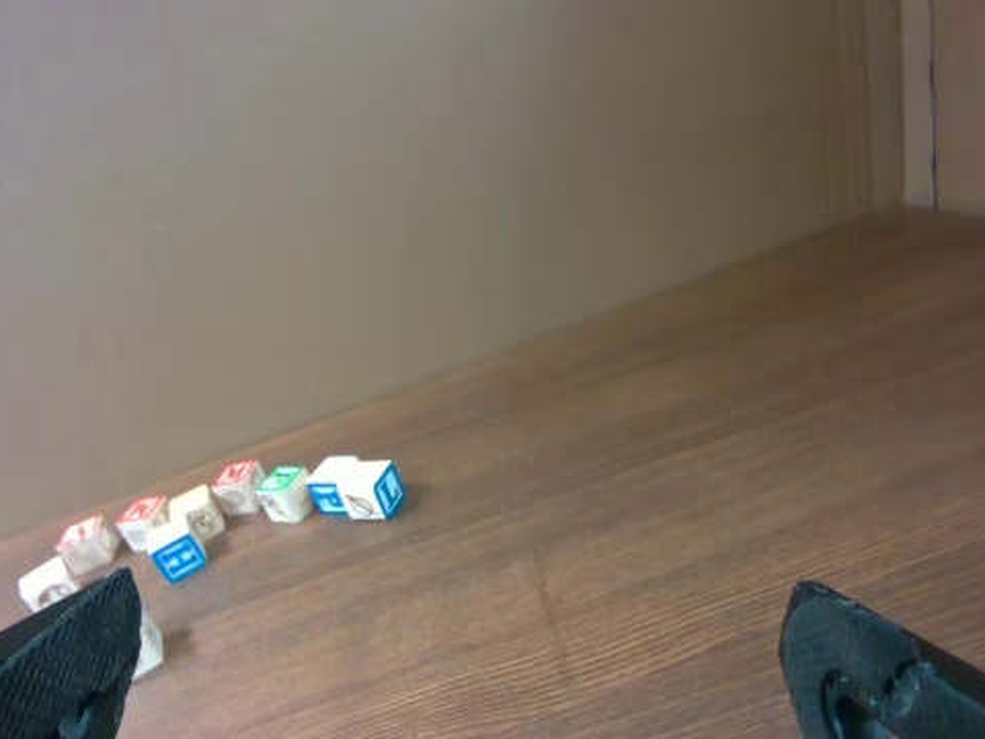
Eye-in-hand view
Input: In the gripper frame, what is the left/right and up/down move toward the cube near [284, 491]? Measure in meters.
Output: It's 0.131 meters to the left and 0.210 meters down in the gripper's frame.
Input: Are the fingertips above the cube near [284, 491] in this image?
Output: No.
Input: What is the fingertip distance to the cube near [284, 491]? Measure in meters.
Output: About 0.410 meters from the cube near [284, 491].
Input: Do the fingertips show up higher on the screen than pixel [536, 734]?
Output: Yes.
